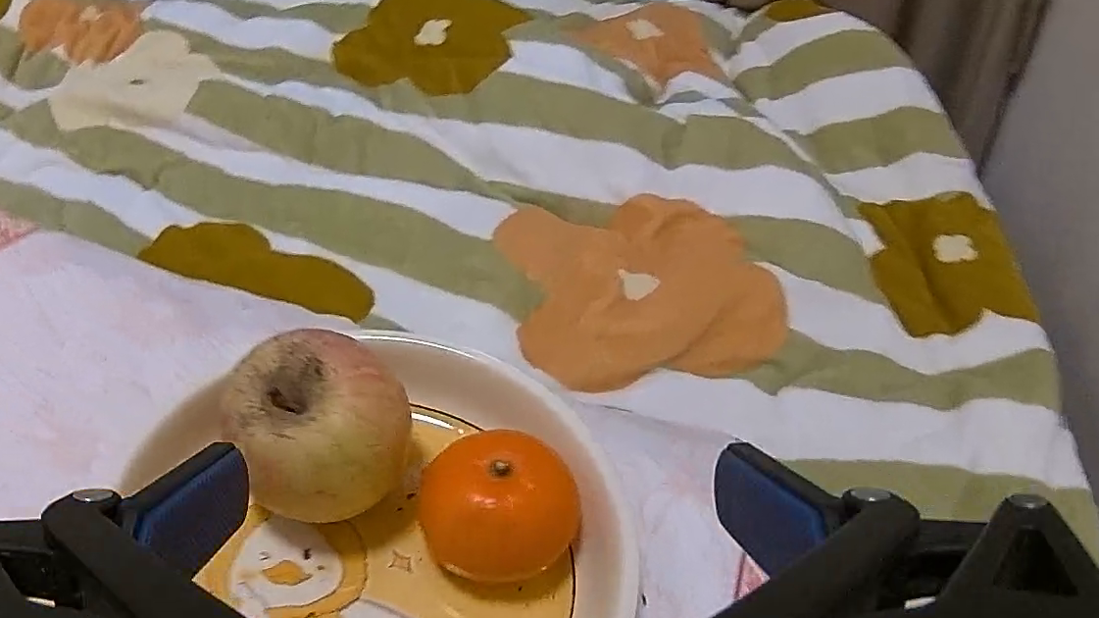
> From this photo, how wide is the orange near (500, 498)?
5.8 centimetres
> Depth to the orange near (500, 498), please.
About 24.1 centimetres.
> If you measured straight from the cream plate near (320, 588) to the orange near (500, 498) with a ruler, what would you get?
I get 8.0 centimetres.
